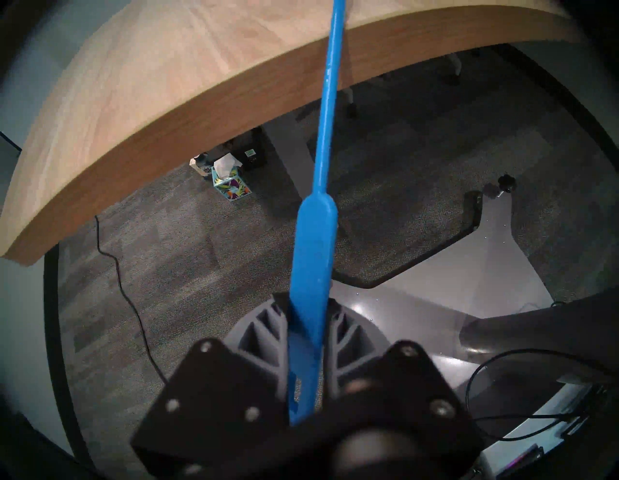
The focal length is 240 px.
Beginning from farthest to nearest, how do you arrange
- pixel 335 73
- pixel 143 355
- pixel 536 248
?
1. pixel 143 355
2. pixel 536 248
3. pixel 335 73

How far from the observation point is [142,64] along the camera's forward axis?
0.15 metres

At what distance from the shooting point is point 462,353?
0.57 m

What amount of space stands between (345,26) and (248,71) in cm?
5.4

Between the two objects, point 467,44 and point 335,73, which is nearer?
point 335,73

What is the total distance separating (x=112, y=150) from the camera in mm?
114

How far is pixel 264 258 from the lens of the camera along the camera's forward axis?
0.92m

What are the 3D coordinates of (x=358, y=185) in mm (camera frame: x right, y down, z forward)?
(202, -209, 928)

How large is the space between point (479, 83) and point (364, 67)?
1.38 meters

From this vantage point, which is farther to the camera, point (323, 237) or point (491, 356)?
point (491, 356)

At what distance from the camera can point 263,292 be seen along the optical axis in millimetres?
871

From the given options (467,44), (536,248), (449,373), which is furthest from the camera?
(536,248)

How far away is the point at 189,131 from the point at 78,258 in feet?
5.62

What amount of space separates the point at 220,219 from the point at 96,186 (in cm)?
94.8

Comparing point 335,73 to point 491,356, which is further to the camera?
point 491,356

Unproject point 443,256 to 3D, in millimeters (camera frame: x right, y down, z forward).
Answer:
(407, 55, 682)

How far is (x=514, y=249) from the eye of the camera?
645 millimetres

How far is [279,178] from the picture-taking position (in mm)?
1049

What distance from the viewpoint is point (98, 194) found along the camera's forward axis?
0.13 m

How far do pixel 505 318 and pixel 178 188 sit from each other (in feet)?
4.55

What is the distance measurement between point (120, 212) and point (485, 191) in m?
1.75

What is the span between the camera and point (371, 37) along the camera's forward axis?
109mm

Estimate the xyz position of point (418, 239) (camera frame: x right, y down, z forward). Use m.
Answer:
(0.383, 0.004, 0.801)
